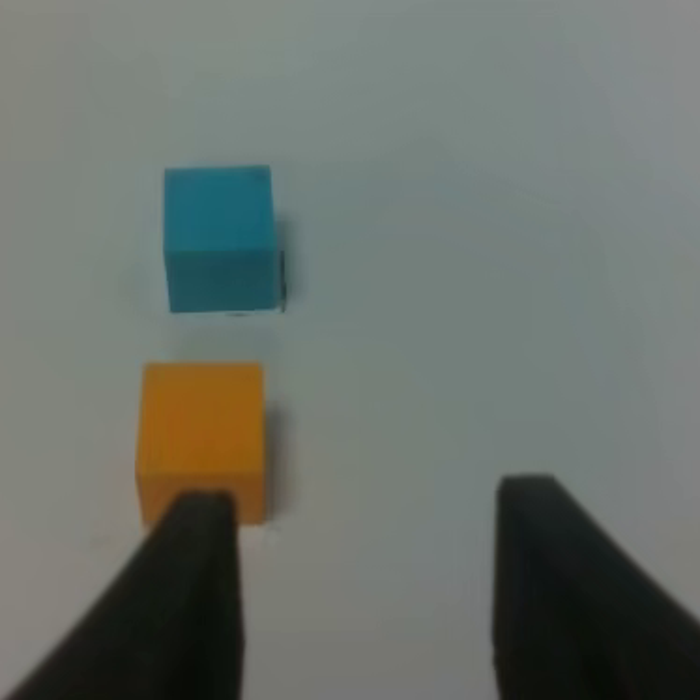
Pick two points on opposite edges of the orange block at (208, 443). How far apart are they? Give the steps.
Real size ≈ 4.0 cm
Edges: (137, 445), (266, 442)
Apparent size = √((266 - 137)² + (445 - 442)²) = 129 px
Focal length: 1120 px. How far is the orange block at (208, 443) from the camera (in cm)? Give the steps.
Distance from the camera = focal length × real size / apparent size = 1120 × 4.0 / 129 = 34.7 cm
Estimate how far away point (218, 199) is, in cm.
41.2
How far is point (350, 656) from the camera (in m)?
0.349
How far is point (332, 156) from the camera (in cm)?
48.7
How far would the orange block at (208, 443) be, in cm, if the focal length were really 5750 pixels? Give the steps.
Distance from the camera = focal length × real size / apparent size = 5750 × 4.0 / 129 = 178.3 cm
